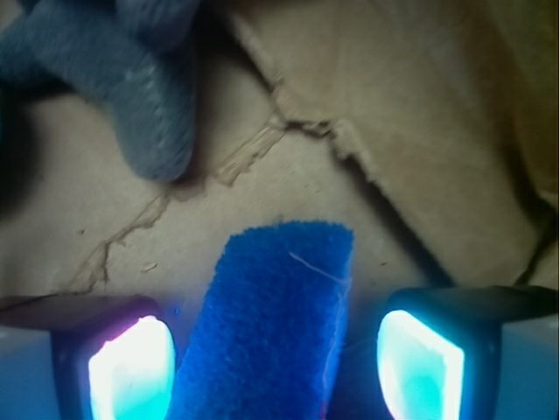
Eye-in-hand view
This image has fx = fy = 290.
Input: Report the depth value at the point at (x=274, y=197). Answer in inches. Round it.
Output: 3 inches
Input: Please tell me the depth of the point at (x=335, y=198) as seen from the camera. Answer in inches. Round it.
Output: 3 inches
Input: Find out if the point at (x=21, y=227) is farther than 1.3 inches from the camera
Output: yes
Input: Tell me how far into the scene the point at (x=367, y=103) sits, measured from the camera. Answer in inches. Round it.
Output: 3 inches
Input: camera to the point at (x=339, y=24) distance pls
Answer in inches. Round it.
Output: 3 inches
